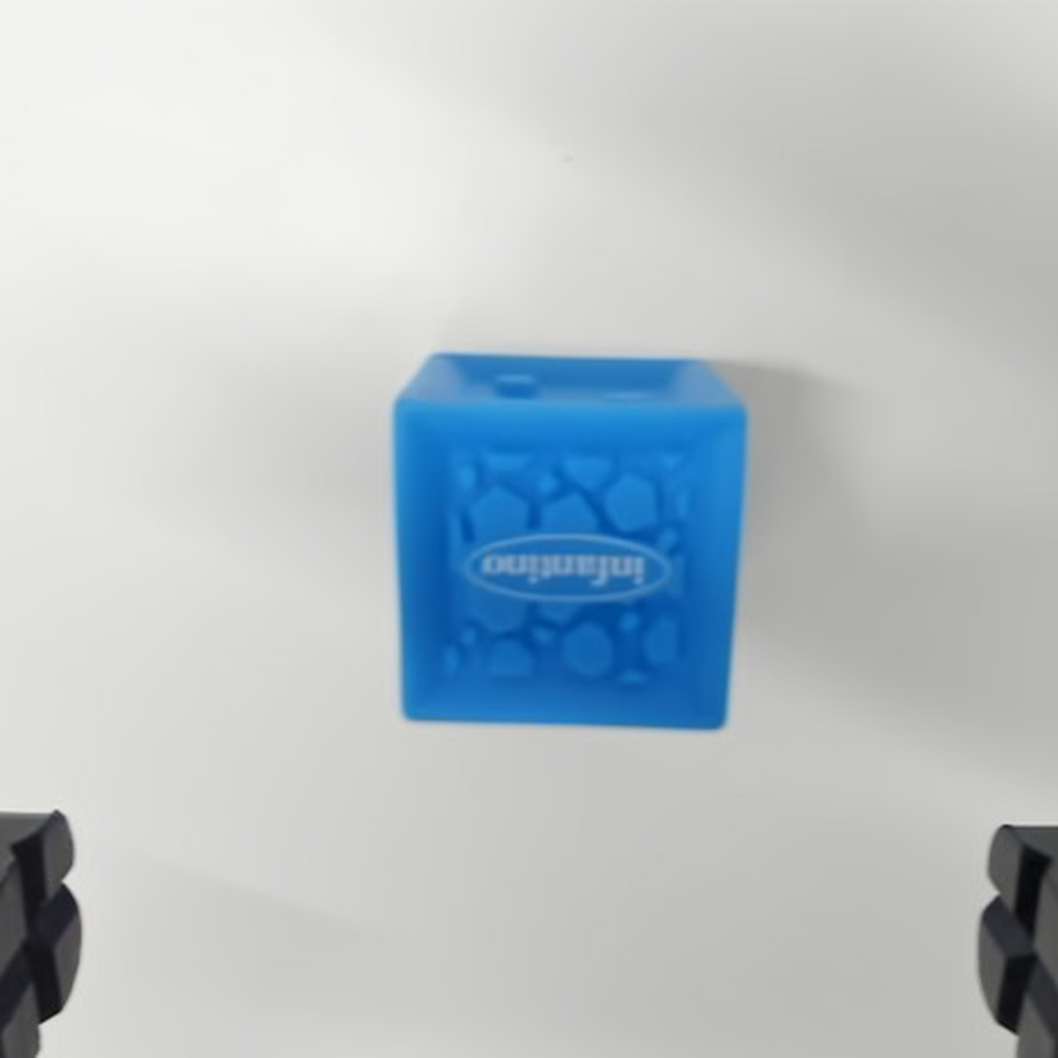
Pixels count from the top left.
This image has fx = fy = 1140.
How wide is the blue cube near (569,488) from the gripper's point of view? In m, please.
The blue cube near (569,488): about 0.053 meters.
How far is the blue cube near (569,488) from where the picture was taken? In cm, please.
17.9 centimeters, roughly.
